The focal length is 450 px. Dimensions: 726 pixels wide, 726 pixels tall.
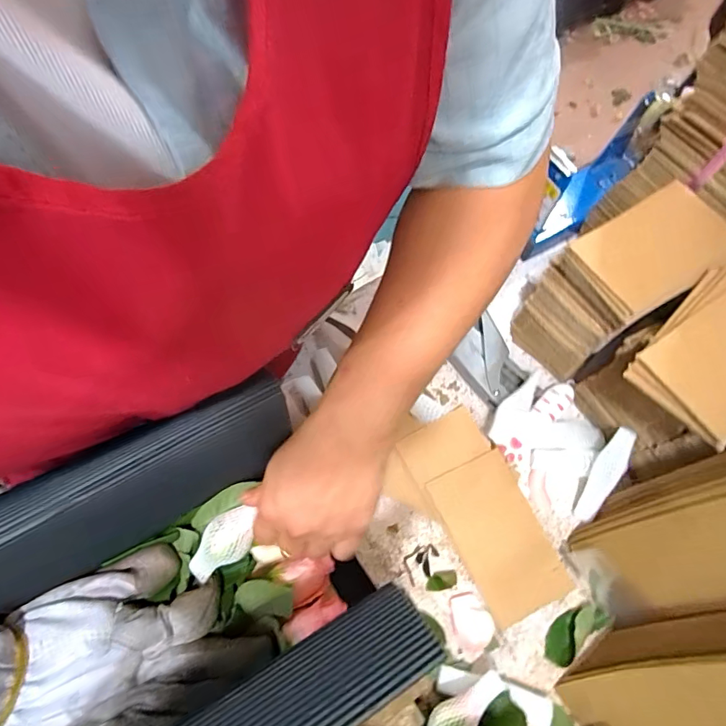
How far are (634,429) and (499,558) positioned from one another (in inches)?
6.72

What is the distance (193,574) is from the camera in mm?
332

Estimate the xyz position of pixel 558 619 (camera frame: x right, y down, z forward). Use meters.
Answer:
(0.173, 0.227, 0.382)

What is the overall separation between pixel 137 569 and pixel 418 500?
0.234 meters

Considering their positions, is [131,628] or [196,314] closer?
[196,314]

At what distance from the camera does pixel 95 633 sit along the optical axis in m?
0.282

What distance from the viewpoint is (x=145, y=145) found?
122 millimetres

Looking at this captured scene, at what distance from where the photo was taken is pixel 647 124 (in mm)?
494

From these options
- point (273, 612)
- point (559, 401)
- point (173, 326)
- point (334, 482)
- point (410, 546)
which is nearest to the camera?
point (173, 326)

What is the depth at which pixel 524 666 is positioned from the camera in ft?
1.193

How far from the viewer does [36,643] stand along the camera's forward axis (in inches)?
10.78

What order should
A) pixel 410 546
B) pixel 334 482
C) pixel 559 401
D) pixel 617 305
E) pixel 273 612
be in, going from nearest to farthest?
pixel 334 482, pixel 273 612, pixel 617 305, pixel 410 546, pixel 559 401

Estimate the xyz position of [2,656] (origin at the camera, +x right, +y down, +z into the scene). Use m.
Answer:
(-0.212, 0.174, 0.258)

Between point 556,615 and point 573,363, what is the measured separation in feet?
0.768

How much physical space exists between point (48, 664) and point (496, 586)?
13.02 inches

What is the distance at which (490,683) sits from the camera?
329 mm

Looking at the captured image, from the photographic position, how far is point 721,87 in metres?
0.374

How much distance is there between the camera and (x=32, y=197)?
4.17 inches

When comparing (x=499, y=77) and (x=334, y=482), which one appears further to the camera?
(x=334, y=482)

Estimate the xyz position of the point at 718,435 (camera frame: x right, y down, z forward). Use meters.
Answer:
(0.244, 0.051, 0.305)

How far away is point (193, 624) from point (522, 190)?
0.360m

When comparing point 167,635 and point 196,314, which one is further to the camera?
point 167,635

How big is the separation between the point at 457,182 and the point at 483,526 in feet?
0.949
